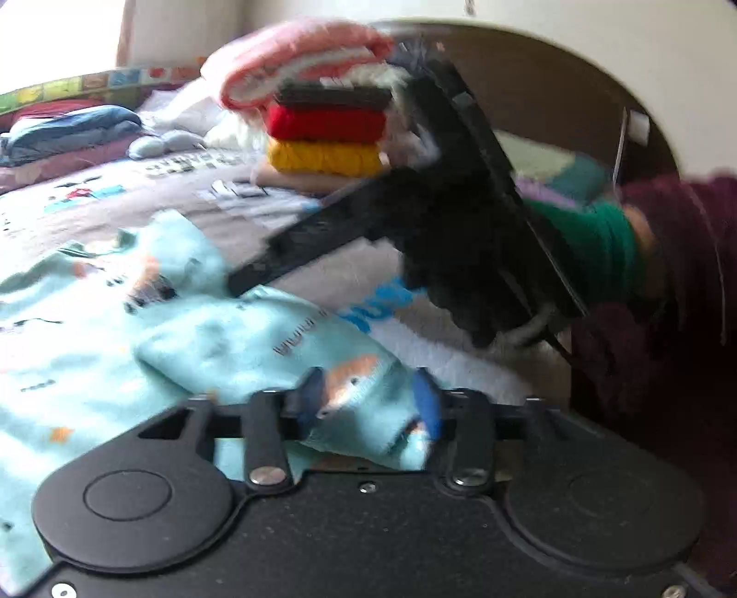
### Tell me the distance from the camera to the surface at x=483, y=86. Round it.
35 in.

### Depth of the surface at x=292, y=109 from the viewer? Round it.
19 in.

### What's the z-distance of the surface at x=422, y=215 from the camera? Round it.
6 in.

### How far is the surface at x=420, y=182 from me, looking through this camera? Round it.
6 in.

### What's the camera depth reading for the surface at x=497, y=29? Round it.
32 in.

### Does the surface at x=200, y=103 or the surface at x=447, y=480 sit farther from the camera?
The surface at x=200, y=103.

